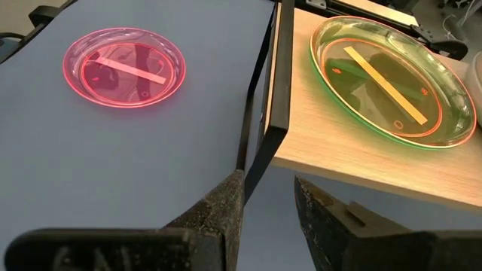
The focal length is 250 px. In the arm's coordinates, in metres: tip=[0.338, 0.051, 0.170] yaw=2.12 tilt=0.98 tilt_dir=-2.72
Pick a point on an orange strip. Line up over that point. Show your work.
Orange strip: pixel (380, 80)
Going straight down, the gripper lands at: (218, 250)
Error right in the picture ≈ 0.127 m
Error up in the picture ≈ 0.126 m
Picture right, in the arm's axes = (cos(yaw), sin(yaw)) = (cos(2.12), sin(2.12)) = (-0.522, 0.853)
Picture up, in the arm's axes = (-sin(yaw), cos(yaw)) = (-0.853, -0.522)
Move = error right · picture right + error up · picture up = 0.127 · (-0.522, 0.853) + 0.126 · (-0.853, -0.522) = (-0.174, 0.043) m
Target = tip + move = (0.338, 0.051) + (-0.174, 0.043) = (0.164, 0.094) m
Distance to move = √((-0.174)² + 0.043²) = 0.179 m
Lined up before the move (within 0.02 m)? 0.179 ≥ 0.02, so no
